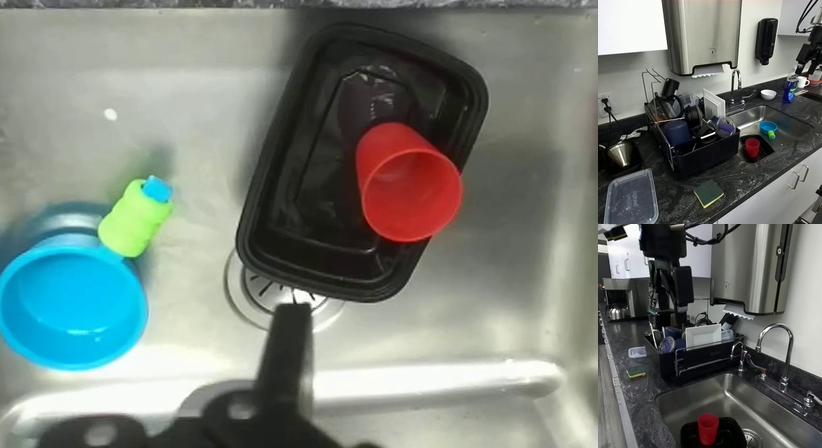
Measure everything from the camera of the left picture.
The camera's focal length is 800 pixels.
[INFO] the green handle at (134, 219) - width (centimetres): 4.0
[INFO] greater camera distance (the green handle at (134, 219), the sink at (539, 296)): sink
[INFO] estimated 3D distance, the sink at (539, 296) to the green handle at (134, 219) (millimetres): 375
